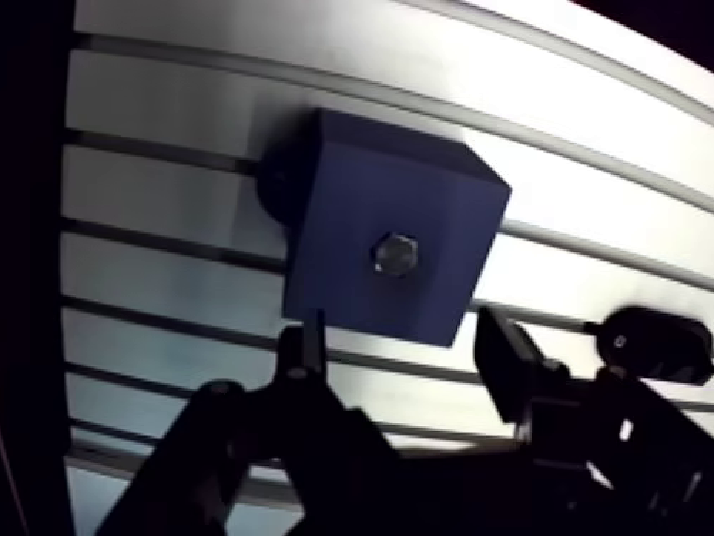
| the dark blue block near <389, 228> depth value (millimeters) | 206 |
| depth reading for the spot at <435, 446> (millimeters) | 359 |
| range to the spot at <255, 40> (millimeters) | 234 |
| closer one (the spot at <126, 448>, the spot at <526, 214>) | spot at <526, 214> |
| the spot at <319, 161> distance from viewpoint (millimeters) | 192 |
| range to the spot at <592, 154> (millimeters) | 279 |
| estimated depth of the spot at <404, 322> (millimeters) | 226 |
